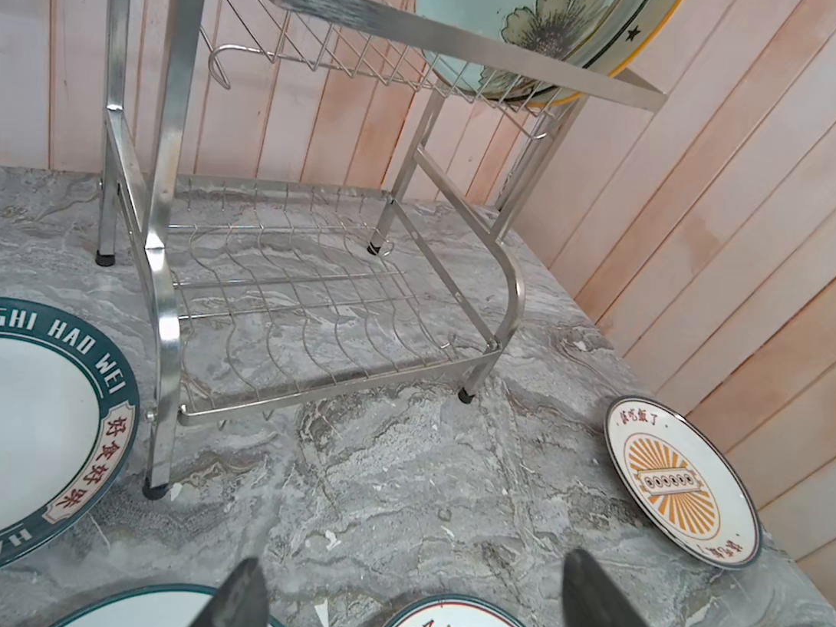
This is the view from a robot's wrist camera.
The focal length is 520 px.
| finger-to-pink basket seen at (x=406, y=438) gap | Not in this picture. |
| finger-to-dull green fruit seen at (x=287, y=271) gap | No dull green fruit in this image. |
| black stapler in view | False. |
